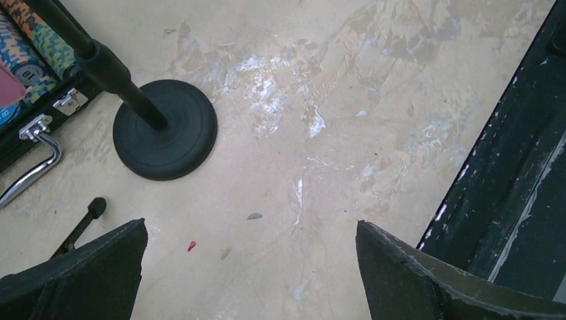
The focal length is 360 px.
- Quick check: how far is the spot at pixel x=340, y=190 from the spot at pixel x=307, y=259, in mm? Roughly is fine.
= 73
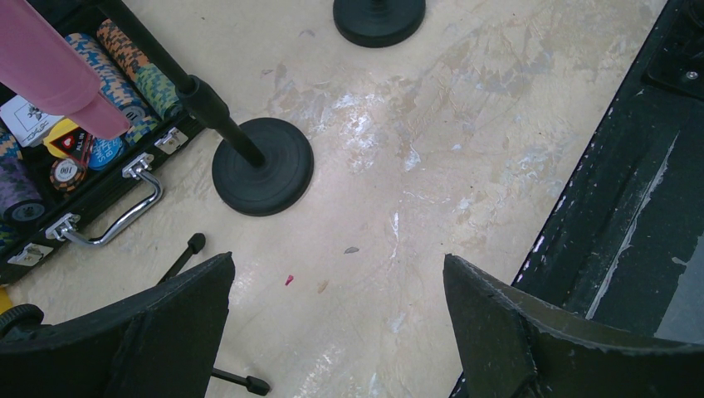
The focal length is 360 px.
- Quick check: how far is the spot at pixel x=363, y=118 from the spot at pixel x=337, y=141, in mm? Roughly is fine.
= 38
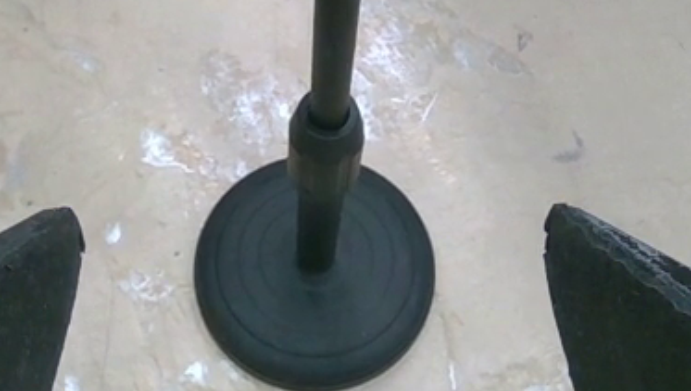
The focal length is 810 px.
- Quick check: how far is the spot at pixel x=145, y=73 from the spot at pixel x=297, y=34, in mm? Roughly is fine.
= 84
